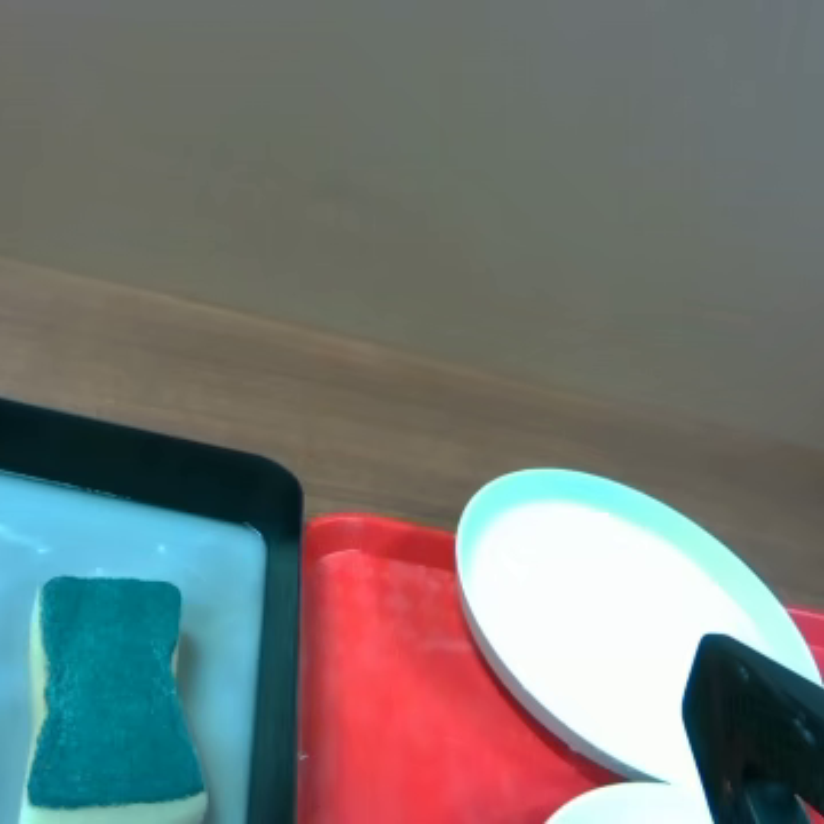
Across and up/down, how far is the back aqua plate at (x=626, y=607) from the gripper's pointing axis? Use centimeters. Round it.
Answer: right 17, down 20
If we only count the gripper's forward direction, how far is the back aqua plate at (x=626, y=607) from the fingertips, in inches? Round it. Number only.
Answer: 10
